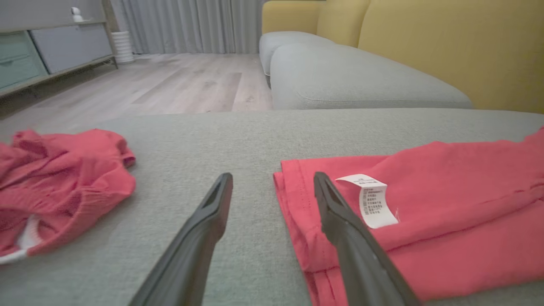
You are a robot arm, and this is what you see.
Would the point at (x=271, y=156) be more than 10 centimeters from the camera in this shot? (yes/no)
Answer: Yes.
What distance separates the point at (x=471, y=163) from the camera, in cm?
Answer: I'd estimate 20.1 centimeters.
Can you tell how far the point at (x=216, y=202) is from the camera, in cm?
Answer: I'd say 8.3 centimeters.
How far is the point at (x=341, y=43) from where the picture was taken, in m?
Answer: I'd say 1.630 meters.
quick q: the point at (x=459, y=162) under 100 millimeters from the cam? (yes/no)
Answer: No.
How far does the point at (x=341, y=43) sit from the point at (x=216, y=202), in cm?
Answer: Roughly 190.9 centimeters in a straight line.
